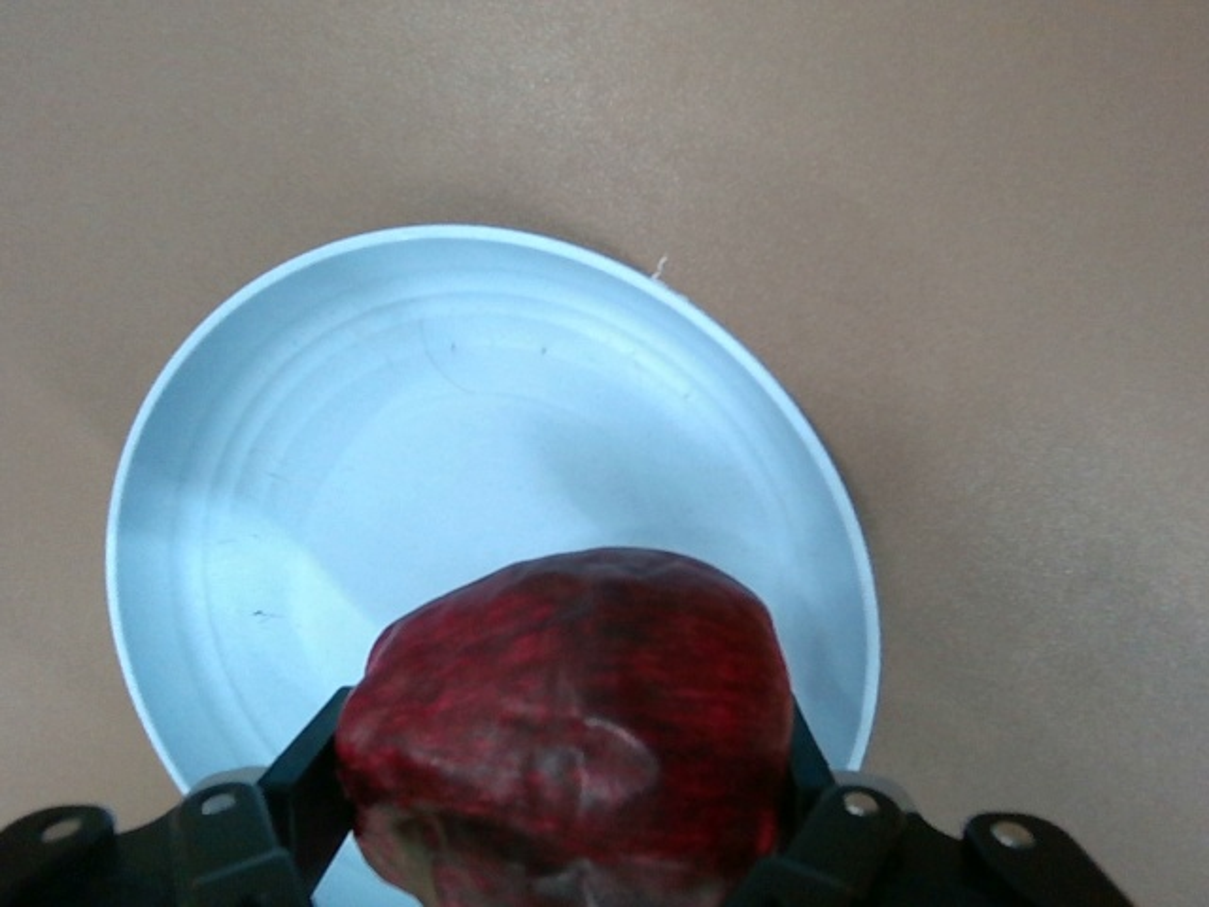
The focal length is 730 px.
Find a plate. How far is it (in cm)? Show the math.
Pixel: (425, 407)
Edges: (109, 514), (844, 489)
Span in pixels = √((844 − 109)² + (514 − 489)²) = 735 px
Physical span ≈ 18.2 cm
Distance from the camera = focal length × physical span / span in pixels = 730 × 18.2 / 735 = 18.1 cm
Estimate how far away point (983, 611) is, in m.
0.183
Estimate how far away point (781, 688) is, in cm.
12.2
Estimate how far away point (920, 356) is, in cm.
17.2
